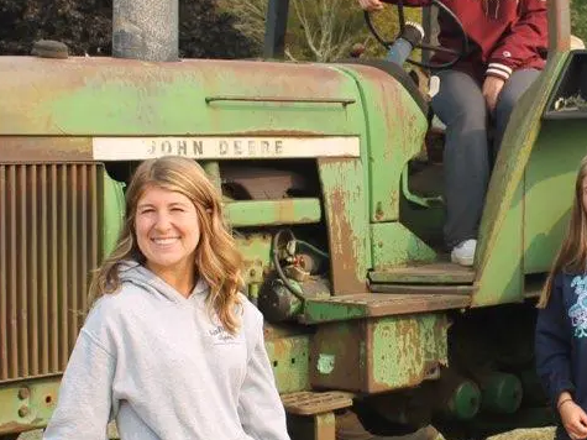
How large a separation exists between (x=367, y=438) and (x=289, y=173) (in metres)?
1.73

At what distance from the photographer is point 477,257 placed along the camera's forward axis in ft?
14.9

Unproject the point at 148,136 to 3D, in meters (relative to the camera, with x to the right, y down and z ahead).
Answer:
(-0.39, -0.23, 4.14)

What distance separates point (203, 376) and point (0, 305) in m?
1.06

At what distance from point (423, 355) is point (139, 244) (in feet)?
5.55

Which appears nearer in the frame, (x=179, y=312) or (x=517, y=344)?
(x=179, y=312)

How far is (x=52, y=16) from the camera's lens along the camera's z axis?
21565mm

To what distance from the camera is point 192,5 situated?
2162 cm

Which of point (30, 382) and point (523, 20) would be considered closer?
point (30, 382)

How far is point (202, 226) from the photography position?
3082 millimetres

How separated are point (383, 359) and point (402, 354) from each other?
3.4 inches

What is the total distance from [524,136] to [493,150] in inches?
9.9

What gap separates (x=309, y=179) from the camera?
4.61 meters

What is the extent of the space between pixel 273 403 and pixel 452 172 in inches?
68.8

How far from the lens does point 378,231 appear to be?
474 centimetres

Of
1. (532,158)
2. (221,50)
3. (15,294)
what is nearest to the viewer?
(15,294)

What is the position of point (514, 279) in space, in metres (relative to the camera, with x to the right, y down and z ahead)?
(0.70, 0.19, 4.71)

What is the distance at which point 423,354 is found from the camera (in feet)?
15.0

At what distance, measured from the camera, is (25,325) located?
3.93 m

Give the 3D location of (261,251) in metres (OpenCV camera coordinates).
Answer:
(-0.09, 0.09, 4.48)

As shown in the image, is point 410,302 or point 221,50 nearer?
point 410,302

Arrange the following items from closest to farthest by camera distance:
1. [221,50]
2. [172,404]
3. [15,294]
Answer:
[172,404] → [15,294] → [221,50]

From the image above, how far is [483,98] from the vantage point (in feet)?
15.8
